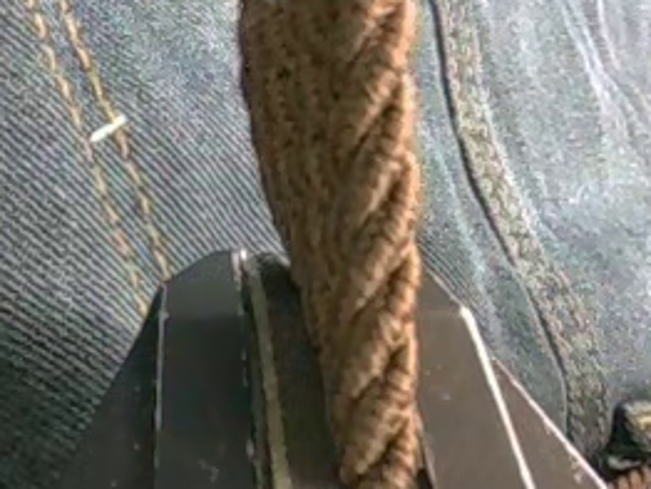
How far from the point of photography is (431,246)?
187 millimetres

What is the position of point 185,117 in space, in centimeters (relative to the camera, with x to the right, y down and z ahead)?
(-2.0, -1.8, 13.5)

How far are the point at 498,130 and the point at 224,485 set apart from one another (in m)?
0.178

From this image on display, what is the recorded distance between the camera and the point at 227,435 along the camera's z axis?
6.3 cm

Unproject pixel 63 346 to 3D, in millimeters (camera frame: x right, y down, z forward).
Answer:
(-30, 12, 110)

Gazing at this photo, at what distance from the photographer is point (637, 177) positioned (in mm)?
273

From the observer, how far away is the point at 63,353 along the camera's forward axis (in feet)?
0.359

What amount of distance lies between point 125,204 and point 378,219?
64 mm

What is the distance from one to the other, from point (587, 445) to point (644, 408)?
0.021 meters

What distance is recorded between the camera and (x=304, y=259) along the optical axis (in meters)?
0.068

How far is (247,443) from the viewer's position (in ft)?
0.205

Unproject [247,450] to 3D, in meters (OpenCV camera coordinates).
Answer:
(-0.005, 0.013, 0.062)

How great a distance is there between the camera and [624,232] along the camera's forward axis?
0.249 m

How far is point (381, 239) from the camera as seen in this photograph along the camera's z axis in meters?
0.064

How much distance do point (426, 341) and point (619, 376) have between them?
156 mm

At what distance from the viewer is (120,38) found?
12.9cm
